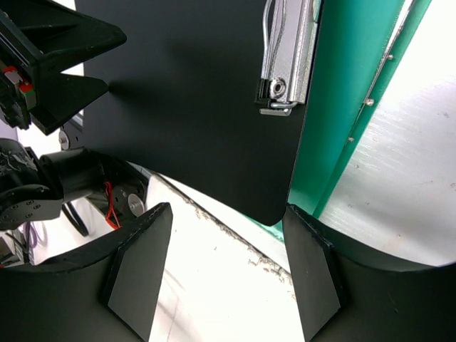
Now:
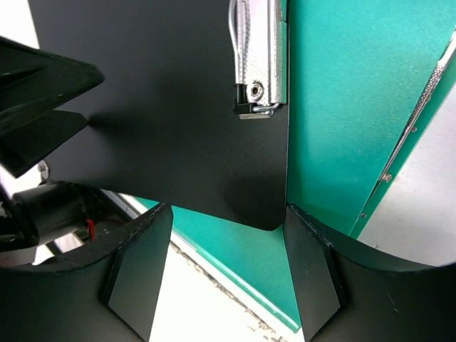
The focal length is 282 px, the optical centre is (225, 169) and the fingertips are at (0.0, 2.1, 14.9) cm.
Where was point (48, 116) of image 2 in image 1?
[74, 80]
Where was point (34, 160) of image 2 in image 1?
[63, 118]
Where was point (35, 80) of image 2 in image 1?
[72, 34]
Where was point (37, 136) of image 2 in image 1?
[66, 97]
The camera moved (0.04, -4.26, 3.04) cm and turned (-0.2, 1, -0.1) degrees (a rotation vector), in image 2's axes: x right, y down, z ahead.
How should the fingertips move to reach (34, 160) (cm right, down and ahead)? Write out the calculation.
In image 1: (63, 118)
Lens distortion: small
With the camera's turn undone = (63, 118) rotated by (0.2, -1, 0.1) degrees = (56, 116)
Disparity in y = 116 - 160 = -44 px
Pixels from centre = 116 - 169 = -53 px
Depth = (focal length * move down - pixels from centre * move ahead) / disparity = (282 * (-4.26) - (-53) * 3.04) / (-44) = (-1201.32 - (-161.12)) / (-44) = -1040.2 / (-44) = 23.6 cm
Right of the camera ≈ -16.2 cm
Down from the camera ≈ -0.8 cm
From the fingertips = (right, down, depth) - fingertips = (-16.2, -0.8, 23.6) - (0.0, 2.1, 14.9) = (-16.2, -2.9, 8.7) cm
Between the fingers? no
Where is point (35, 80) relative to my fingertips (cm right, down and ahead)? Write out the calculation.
In image 1: (72, 34)
Lens distortion: small
With the camera's turn undone = (72, 34) rotated by (0.2, -1, 0.1) degrees = (66, 31)
Disparity in y = 31 - 80 = -49 px
Pixels from centre = 31 - 169 = -138 px
Depth = (focal length * move down - pixels from centre * move ahead) / disparity = (282 * (-4.26) - (-138) * 3.04) / (-49) = (-1201.32 - (-419.52)) / (-49) = -781.8 / (-49) = 16.0 cm
Right of the camera ≈ -11.0 cm
Down from the camera ≈ -5.1 cm
From the fingertips = (right, down, depth) - fingertips = (-11.0, -5.1, 16.0) - (0.0, 2.1, 14.9) = (-11.0, -7.2, 1.1) cm
Between the fingers? no
